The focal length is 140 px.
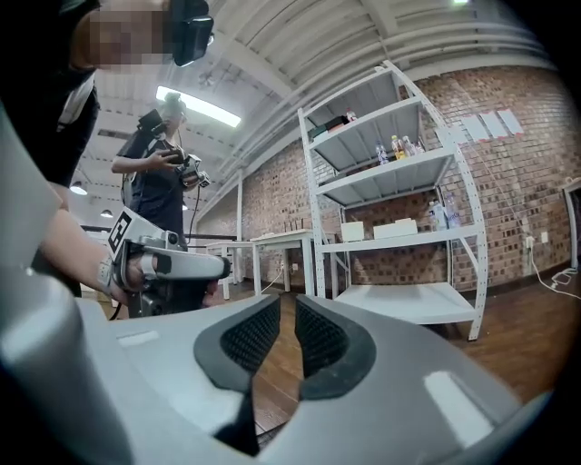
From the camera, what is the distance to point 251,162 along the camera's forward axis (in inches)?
107.87

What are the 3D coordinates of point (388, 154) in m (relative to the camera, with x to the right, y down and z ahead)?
(0.907, -0.720, 1.033)

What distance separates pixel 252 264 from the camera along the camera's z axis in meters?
2.516

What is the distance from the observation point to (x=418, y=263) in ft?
2.889

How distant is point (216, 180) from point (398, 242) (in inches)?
159.29

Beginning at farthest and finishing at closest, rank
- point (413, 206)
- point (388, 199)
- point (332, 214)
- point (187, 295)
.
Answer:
point (332, 214), point (388, 199), point (413, 206), point (187, 295)

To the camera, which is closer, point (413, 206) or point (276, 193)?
point (413, 206)

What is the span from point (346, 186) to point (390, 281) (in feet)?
2.992

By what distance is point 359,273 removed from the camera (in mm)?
1214

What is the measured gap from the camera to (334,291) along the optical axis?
129.7 cm

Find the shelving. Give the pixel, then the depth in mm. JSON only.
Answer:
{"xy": [399, 242], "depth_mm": 576}

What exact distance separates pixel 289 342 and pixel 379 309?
57.9 centimetres

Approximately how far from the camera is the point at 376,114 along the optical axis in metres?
0.626

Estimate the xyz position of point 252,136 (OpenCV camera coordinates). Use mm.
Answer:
(-654, -1614, 2020)

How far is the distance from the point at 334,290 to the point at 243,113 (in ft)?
9.280

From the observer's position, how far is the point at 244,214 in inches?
107.83

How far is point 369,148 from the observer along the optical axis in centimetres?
101.1
